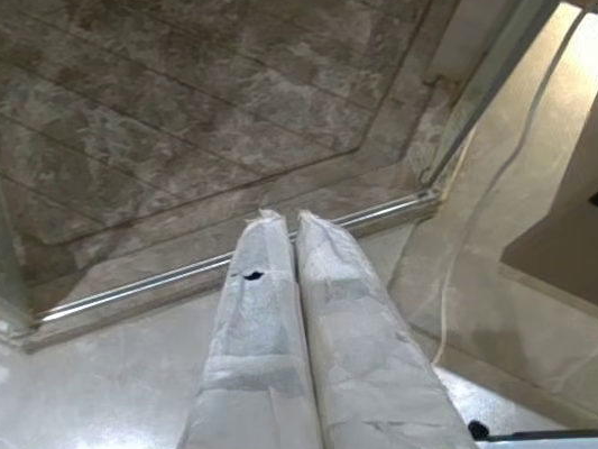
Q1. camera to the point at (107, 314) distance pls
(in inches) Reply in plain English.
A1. I'd say 31.2 in.

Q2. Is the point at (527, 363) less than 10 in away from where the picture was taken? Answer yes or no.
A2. No.

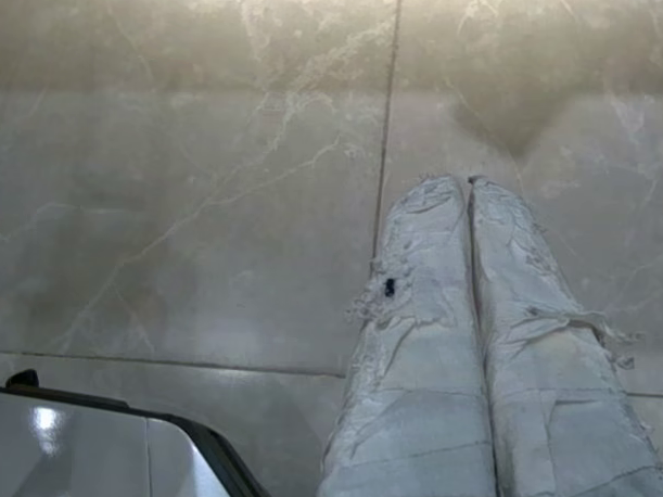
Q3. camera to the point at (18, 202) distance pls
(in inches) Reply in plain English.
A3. I'd say 31.7 in.

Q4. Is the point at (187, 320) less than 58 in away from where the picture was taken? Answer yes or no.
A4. Yes.

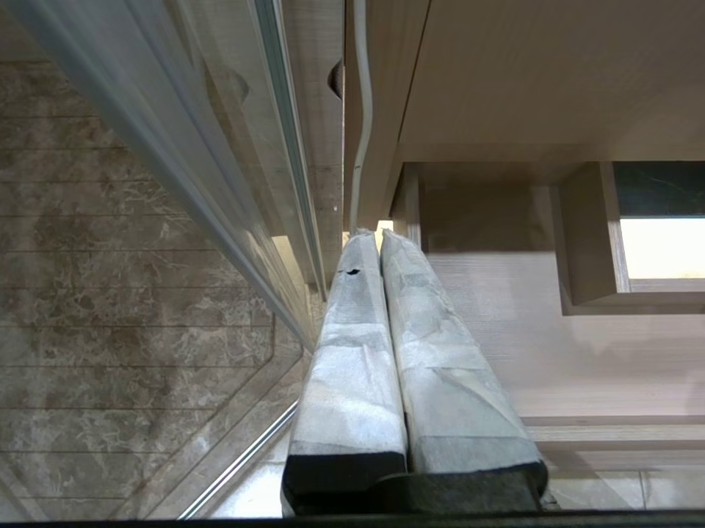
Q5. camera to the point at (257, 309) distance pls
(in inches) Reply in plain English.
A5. I'd say 35.2 in.

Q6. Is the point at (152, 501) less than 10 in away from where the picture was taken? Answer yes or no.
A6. No.

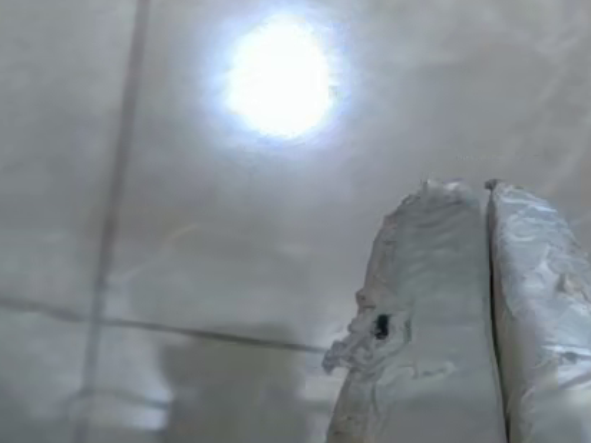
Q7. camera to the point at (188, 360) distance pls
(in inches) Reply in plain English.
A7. I'd say 23.6 in.

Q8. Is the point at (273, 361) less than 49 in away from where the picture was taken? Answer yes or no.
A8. Yes.

